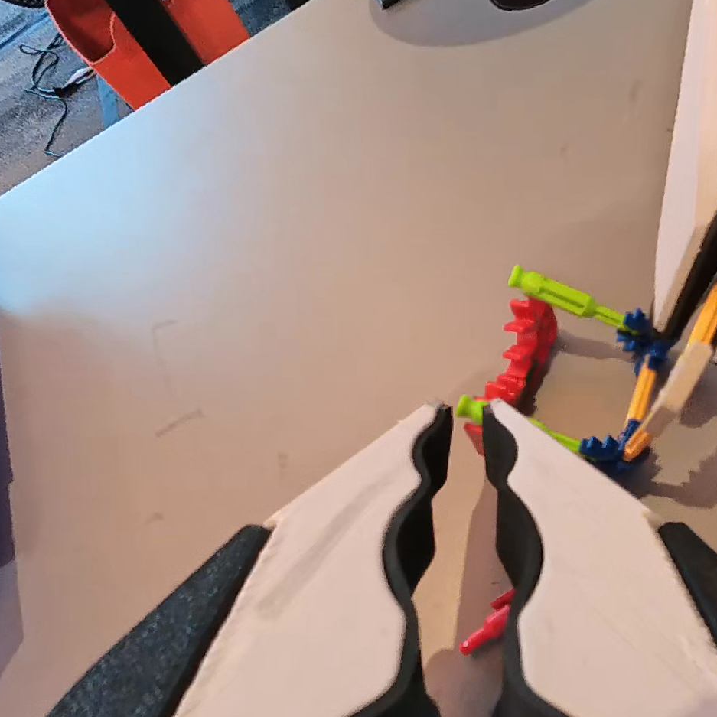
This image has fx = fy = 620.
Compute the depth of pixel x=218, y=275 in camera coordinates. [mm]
It's roughly 267 mm from the lens.

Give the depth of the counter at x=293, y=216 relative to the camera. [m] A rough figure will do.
I'd say 0.27 m.

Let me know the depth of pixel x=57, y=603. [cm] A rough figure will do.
Somewhere near 22 cm.

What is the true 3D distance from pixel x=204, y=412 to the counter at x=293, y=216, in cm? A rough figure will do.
roughly 9 cm

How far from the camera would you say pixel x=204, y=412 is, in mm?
I'd say 232 mm.

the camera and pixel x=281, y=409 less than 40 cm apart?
yes

